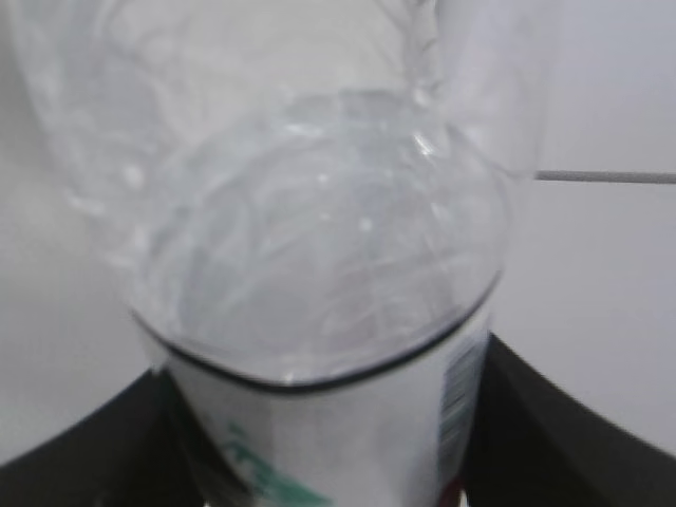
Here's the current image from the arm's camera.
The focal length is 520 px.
- the spot at [124, 301] depth: 24.4 cm
- estimated 3D distance, the spot at [508, 432] to the spot at [124, 301]: 20.9 cm
- the spot at [508, 432] distance from lens: 7.7 cm
- farther target (the spot at [31, 265], the spot at [109, 418]): The spot at [31, 265]
- distance between the spot at [5, 351] and the spot at [127, 352]: 5.2 cm
